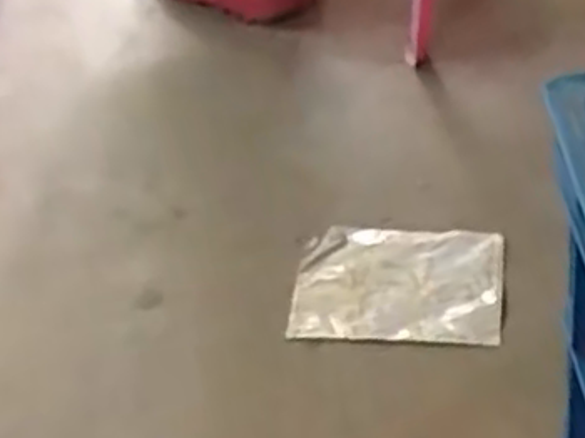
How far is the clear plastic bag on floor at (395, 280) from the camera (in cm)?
96.9
